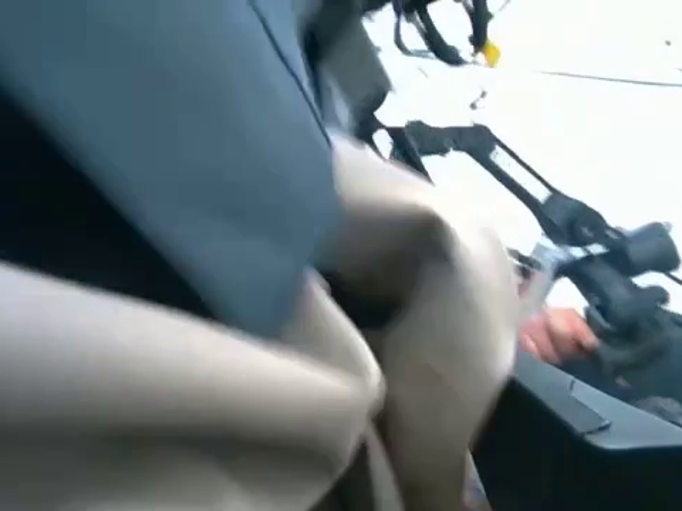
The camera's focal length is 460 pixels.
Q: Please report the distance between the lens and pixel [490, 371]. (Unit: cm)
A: 7.1
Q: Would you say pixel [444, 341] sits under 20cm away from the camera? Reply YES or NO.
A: YES
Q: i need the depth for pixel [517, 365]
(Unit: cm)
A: 7.8
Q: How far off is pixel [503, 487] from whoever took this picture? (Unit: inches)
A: 3.2
